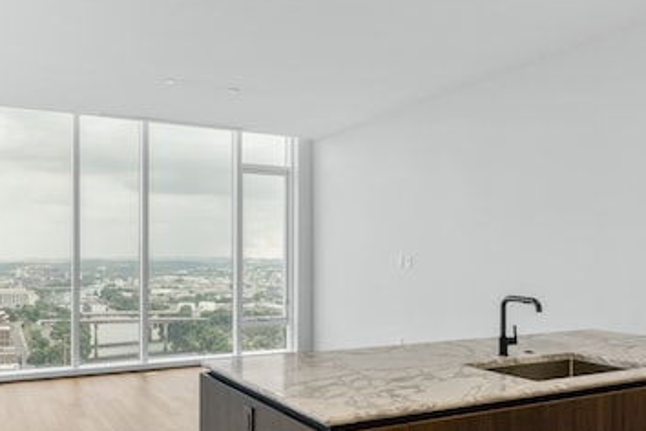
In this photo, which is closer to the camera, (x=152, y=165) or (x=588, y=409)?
(x=588, y=409)

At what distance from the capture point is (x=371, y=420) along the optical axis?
1.52 m

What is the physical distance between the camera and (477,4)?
356 cm

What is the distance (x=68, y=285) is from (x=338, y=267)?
10.1 ft

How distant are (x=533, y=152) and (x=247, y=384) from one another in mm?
3493

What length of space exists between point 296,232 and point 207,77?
3.05m

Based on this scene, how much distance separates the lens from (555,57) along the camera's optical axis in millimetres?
4515

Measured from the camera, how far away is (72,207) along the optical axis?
587 centimetres

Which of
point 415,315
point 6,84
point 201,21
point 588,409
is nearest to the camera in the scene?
point 588,409

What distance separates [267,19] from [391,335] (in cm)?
357

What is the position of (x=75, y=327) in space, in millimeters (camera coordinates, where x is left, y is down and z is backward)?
(2623, 1186, -5813)

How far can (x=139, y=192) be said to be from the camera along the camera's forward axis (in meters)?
6.29

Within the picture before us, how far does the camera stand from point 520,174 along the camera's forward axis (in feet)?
15.5

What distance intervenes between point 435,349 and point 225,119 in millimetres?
4367

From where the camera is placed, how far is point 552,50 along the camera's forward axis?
4453 millimetres

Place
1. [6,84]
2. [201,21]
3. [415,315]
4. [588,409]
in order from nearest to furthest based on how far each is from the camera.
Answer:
[588,409], [201,21], [6,84], [415,315]

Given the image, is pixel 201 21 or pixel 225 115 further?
pixel 225 115

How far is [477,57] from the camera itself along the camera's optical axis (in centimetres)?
454

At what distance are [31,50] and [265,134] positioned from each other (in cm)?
350

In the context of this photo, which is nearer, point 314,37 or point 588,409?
point 588,409

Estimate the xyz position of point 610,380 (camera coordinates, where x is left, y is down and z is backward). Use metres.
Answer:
(-0.97, 0.57, -2.06)

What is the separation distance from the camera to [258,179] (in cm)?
725

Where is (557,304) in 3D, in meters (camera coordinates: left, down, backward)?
(-1.66, 0.65, -4.35)
